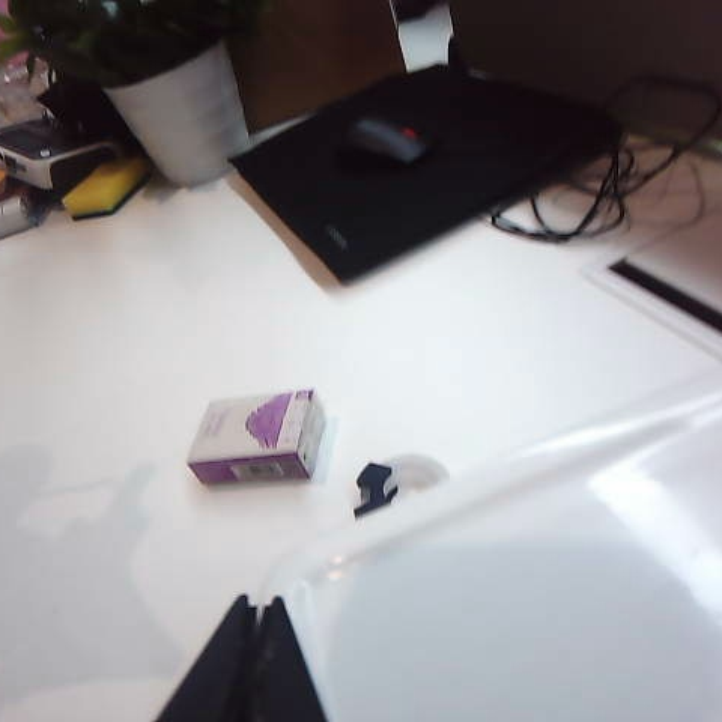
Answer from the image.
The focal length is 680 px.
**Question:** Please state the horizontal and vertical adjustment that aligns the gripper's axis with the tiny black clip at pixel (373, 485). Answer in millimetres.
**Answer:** right 30 millimetres, then down 170 millimetres

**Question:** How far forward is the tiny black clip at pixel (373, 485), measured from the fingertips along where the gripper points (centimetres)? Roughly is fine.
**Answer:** 22 centimetres

